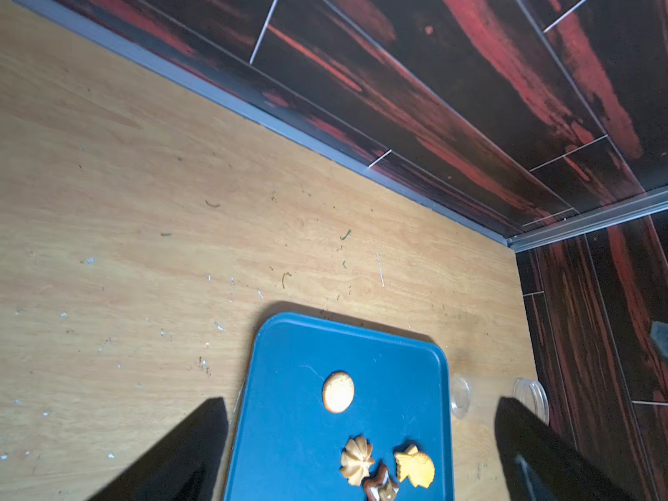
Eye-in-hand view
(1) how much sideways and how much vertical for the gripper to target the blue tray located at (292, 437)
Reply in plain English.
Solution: 2.6 inches to the left and 7.8 inches down in the gripper's frame.
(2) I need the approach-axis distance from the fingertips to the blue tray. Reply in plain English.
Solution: 4.5 inches forward.
